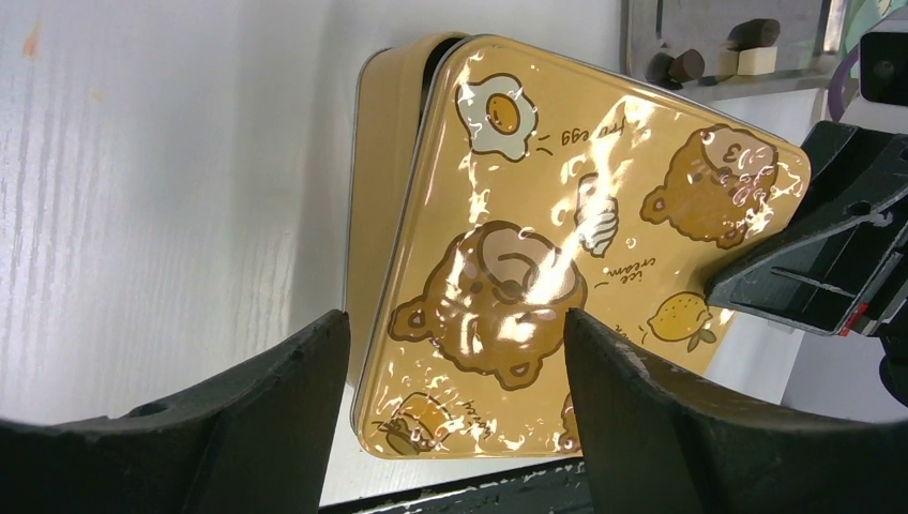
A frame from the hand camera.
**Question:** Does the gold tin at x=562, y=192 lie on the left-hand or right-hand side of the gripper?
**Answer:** right

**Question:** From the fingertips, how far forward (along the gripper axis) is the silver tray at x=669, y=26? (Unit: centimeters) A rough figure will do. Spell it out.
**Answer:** twenty-six centimetres

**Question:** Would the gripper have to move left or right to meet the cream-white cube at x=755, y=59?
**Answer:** right

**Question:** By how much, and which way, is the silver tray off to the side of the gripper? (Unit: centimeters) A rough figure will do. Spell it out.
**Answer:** fifteen centimetres right

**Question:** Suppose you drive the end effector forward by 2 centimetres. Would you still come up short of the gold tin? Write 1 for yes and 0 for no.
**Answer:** 1

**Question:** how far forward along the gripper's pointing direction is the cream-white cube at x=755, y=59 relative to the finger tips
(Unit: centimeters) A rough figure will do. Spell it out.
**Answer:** twenty-nine centimetres

